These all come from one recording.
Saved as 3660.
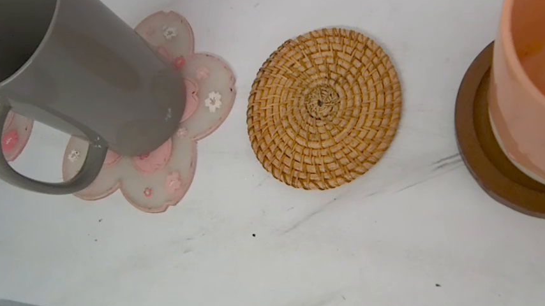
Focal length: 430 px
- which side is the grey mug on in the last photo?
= left
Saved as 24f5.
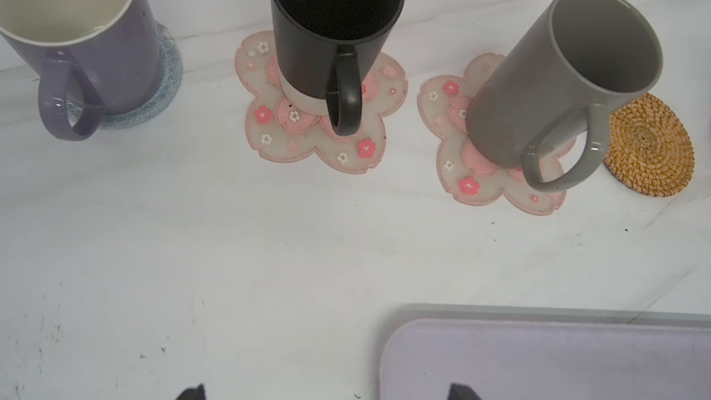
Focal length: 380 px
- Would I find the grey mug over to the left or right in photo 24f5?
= right
